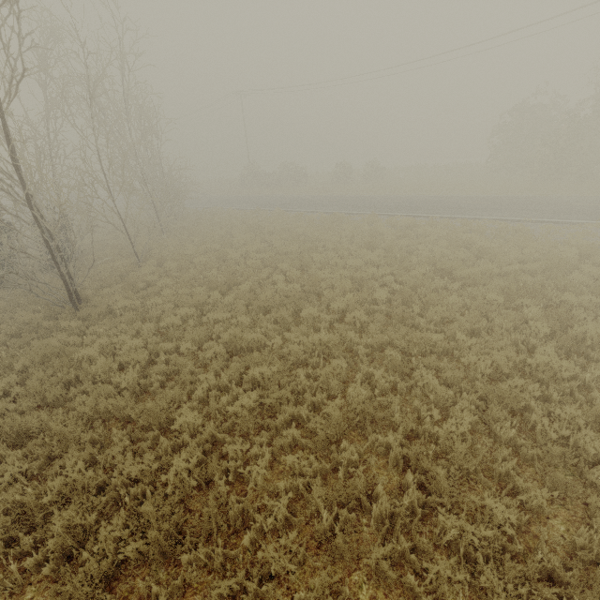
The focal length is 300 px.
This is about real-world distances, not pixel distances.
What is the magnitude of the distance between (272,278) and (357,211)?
12.8 m

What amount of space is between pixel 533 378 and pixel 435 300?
3.15 m

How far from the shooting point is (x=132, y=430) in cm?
620

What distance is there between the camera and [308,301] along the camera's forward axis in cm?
1061

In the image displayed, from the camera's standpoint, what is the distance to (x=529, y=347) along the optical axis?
7133mm

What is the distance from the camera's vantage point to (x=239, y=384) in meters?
7.10

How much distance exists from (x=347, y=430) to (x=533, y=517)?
2.77 meters

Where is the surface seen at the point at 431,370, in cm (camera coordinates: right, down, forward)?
(283, 152, 644)

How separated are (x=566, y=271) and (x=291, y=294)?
31.3 ft

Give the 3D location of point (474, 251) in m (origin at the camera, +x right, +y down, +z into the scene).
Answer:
(7.37, -2.03, 12.64)

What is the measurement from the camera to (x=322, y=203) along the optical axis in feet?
84.6

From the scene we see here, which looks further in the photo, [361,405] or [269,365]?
[269,365]

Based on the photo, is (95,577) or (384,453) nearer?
(95,577)

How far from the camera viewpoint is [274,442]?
5469 millimetres

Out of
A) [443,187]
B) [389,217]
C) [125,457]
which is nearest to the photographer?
[125,457]

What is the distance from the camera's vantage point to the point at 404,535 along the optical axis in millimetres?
4105

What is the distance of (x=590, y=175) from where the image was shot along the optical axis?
22.8m

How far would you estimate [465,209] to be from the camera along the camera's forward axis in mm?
18922

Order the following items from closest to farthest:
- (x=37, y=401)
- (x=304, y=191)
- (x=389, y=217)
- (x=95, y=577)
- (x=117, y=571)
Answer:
(x=95, y=577)
(x=117, y=571)
(x=37, y=401)
(x=389, y=217)
(x=304, y=191)

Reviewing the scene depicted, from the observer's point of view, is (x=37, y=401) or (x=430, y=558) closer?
(x=430, y=558)

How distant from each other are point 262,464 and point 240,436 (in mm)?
1239

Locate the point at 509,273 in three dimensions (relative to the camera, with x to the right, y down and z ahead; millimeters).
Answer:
(7039, -898, 10078)
